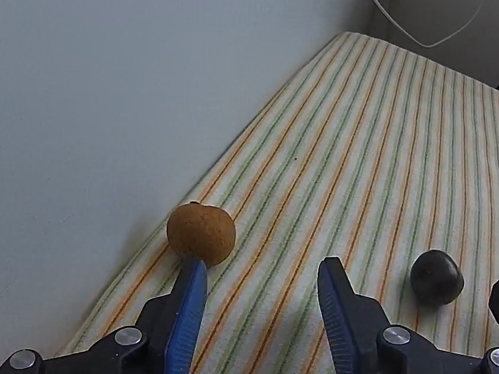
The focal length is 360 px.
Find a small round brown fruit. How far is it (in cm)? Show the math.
Pixel: (202, 233)
Edge pixels: (166, 221), (235, 245)
Apparent size = √((235 - 166)² + (245 - 221)²) = 73 px
True size ≈ 2.8 cm
Distance = focal length × true size / apparent size = 360 × 2.8 / 73 = 13.8 cm
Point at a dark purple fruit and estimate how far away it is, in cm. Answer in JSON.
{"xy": [436, 278], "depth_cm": 13.0}
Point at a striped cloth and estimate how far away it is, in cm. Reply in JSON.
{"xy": [417, 166], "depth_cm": 19.3}
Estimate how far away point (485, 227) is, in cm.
16.6
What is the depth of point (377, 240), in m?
0.16
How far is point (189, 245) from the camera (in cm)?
13.3
